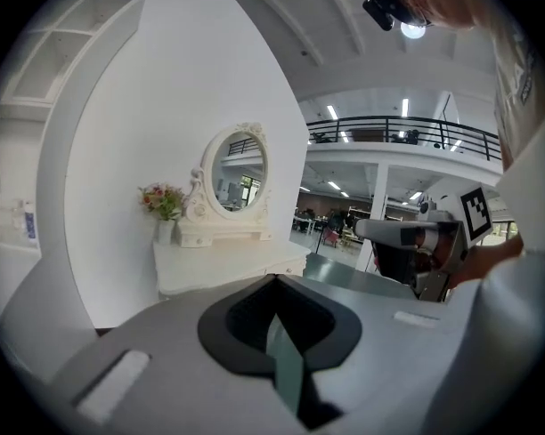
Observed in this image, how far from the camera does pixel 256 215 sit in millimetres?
1076

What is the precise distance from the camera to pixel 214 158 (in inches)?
28.96

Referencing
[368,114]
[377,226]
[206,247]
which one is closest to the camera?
[377,226]

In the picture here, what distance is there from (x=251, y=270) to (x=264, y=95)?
1.279m

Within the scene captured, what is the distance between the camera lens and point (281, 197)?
4.371ft

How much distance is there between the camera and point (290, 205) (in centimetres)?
149.5

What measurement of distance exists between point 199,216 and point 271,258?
1.592 feet

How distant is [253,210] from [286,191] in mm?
491

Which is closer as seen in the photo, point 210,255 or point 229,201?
point 210,255

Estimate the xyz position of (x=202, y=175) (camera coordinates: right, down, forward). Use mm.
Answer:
(-396, -236, 692)

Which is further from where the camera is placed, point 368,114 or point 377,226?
point 368,114

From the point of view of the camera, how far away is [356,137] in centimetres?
279.1

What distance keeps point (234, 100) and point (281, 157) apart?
634 mm

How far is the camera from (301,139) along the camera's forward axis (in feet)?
4.548

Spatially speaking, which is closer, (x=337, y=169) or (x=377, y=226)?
(x=377, y=226)

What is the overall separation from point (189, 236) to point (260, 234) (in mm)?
515

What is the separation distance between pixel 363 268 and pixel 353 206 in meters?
4.129

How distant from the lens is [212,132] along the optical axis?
69.7 cm

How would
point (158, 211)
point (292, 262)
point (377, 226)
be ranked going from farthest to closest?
point (292, 262), point (158, 211), point (377, 226)

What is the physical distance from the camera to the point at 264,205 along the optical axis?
3.666 feet

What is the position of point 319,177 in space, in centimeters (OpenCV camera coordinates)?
(176.0, -150.4, 478.0)

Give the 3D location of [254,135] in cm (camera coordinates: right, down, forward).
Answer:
(-13.1, -58.6, 86.4)

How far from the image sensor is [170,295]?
324 mm
